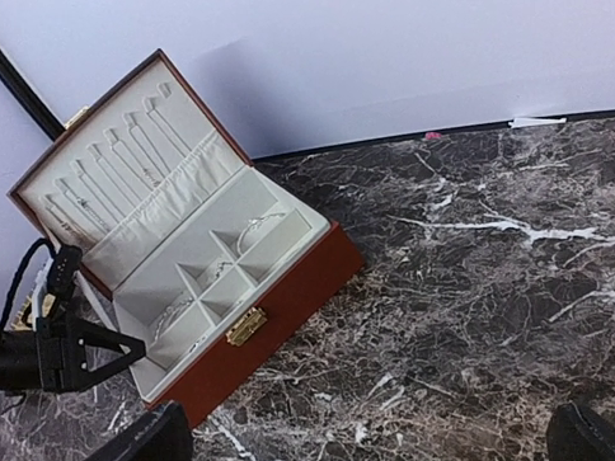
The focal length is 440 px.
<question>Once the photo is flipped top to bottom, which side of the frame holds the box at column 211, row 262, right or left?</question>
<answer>Left.</answer>
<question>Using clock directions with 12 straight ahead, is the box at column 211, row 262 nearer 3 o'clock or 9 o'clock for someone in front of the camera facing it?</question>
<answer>3 o'clock.</answer>
